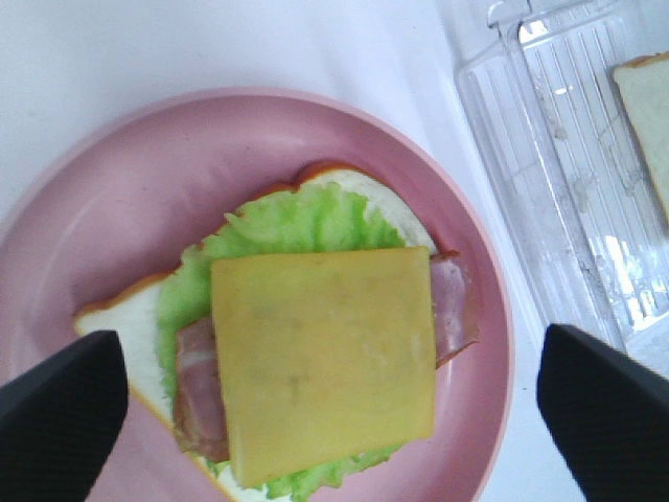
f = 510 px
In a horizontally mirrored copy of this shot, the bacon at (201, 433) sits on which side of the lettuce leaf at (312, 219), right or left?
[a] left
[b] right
b

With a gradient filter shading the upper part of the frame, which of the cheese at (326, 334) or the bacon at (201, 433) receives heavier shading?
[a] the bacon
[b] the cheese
b

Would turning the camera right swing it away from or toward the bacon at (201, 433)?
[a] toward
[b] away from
b

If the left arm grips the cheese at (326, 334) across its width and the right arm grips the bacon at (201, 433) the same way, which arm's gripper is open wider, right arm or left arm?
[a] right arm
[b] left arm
b

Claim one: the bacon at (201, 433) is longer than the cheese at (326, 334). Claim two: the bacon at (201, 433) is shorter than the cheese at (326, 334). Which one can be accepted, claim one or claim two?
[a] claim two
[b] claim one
a

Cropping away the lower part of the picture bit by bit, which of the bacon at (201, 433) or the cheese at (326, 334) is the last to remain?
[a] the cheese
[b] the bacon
a

